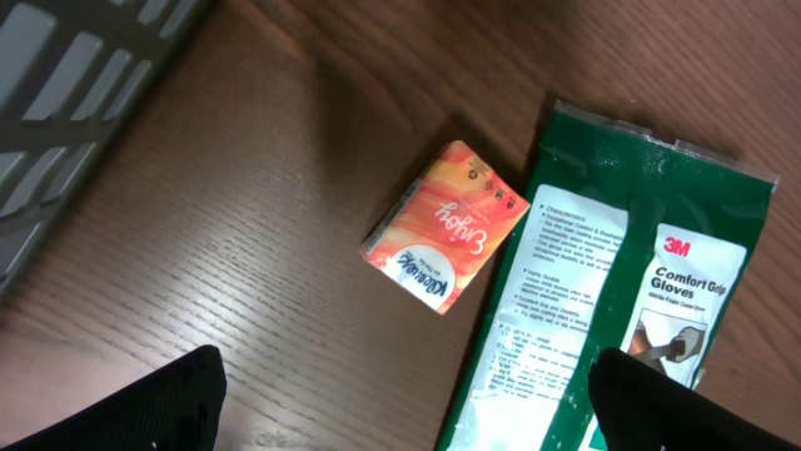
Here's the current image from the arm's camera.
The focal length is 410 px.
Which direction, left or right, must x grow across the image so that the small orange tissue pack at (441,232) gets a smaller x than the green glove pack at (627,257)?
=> right
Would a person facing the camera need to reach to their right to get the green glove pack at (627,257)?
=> no
